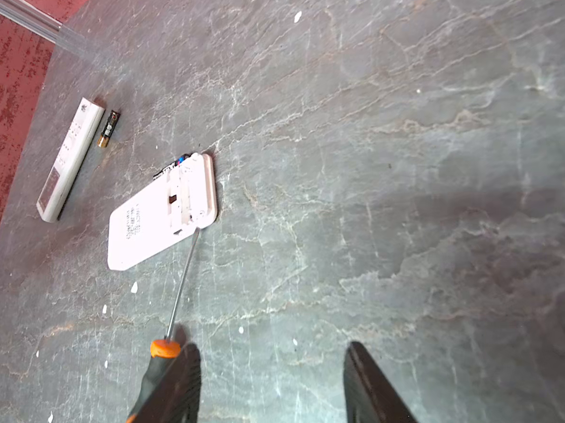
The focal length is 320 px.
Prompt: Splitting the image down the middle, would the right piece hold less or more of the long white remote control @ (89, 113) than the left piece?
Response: less

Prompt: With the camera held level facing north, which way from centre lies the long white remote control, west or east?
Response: west

